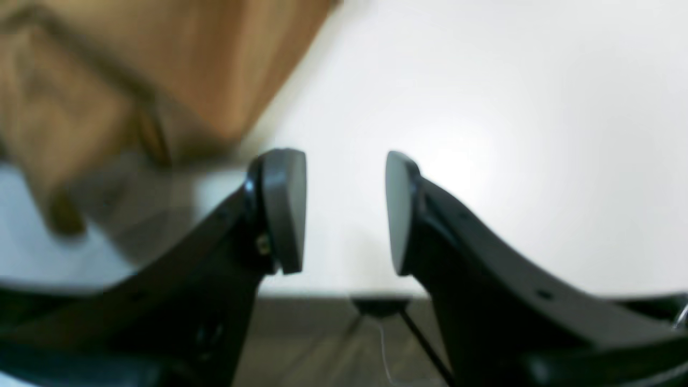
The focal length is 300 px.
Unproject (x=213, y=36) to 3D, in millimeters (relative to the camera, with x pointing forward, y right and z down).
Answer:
(141, -63, -76)

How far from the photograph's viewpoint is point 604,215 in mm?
206

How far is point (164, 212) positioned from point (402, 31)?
0.158 m

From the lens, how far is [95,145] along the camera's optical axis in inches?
5.25

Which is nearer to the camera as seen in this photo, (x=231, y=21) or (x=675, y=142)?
(x=231, y=21)

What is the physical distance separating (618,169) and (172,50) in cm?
28.3

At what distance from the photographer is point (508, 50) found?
17.4 centimetres

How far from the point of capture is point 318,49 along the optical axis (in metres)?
0.154

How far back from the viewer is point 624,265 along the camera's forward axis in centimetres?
21.5

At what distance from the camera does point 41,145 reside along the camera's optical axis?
0.126m

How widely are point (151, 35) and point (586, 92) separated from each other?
251mm

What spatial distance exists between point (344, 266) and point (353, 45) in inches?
4.81

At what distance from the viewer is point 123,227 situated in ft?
0.482

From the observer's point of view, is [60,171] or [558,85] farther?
[558,85]

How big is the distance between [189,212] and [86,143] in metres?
0.053

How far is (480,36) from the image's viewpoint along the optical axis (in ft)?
0.557

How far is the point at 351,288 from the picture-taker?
173 millimetres

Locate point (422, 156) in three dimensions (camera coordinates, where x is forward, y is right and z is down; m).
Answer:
(0.173, 0.046, -0.022)

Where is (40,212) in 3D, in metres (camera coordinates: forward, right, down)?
(0.138, -0.145, 0.009)

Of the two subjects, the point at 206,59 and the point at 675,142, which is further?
the point at 675,142
